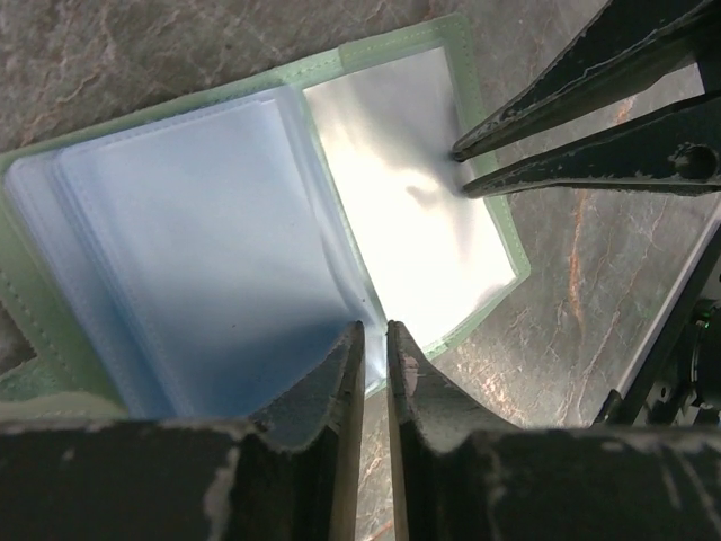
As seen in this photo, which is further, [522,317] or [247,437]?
[522,317]

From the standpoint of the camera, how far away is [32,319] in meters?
0.108

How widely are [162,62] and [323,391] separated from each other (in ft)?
0.293

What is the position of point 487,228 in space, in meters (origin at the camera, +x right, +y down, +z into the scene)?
(0.050, -0.017, 0.191)

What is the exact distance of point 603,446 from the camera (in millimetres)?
32

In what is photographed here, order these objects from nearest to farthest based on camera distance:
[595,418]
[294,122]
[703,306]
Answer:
[294,122]
[595,418]
[703,306]

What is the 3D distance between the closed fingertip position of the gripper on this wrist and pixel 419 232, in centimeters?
4.2

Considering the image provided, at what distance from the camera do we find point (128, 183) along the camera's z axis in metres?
0.113

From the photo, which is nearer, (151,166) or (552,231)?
(151,166)

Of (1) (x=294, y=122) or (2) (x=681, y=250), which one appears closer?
(1) (x=294, y=122)

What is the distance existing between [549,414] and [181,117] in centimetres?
20.2

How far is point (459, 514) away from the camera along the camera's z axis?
0.036 meters

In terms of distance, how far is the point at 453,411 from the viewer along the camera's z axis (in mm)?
80

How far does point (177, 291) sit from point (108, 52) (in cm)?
5.7

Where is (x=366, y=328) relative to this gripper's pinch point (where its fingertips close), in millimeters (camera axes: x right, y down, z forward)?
(-2, -1, 5)

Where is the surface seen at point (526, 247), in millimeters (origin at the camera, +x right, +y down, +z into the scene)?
(72, -10, 208)

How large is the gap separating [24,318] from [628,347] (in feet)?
0.908

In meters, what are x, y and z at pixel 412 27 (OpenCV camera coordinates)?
(0.018, -0.082, 0.163)

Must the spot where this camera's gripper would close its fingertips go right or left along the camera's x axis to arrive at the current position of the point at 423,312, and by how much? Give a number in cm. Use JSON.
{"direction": "right", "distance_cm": 1.9}

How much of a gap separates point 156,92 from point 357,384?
85 millimetres

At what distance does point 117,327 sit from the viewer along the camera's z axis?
4.55 inches

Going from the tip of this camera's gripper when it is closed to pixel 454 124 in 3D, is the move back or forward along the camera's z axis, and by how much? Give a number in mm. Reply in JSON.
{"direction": "forward", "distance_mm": 27}

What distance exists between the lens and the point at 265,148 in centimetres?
13.0

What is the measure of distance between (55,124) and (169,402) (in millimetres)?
69

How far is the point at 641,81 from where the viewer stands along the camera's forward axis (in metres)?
0.134

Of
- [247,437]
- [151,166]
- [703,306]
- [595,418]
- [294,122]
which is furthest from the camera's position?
[703,306]

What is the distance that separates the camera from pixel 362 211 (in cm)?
15.5
